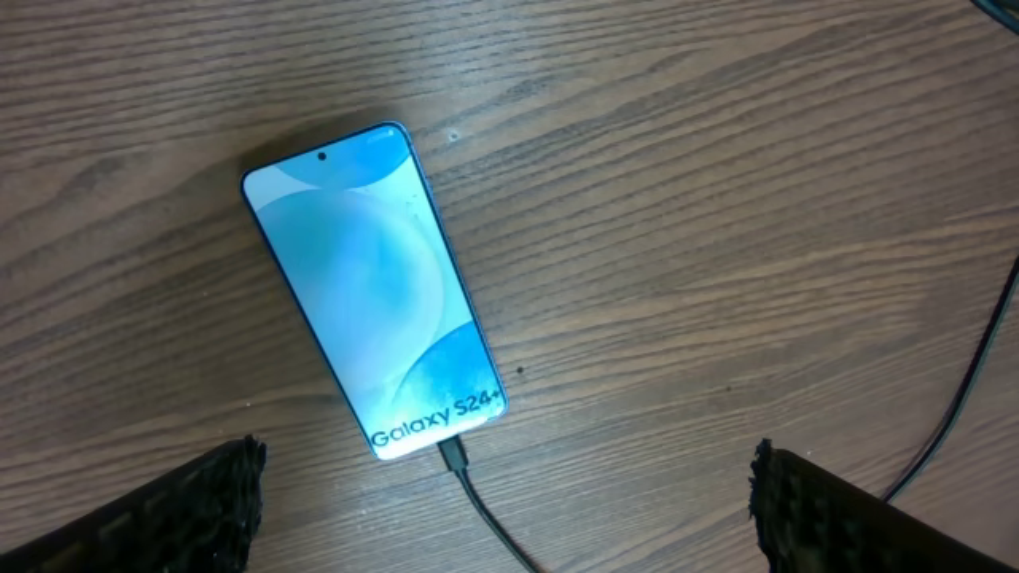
What's the span of the phone located at (341,204) along its longest direction? close to 0.156 meters
Planning a pinch grasp: is the phone located at (341,204) narrower than the 0.032 meters finger gap? Write 1 for yes and 0 for no. 0
Tell me the distance from the viewpoint to the phone located at (341,204). Depth: 0.226 meters.
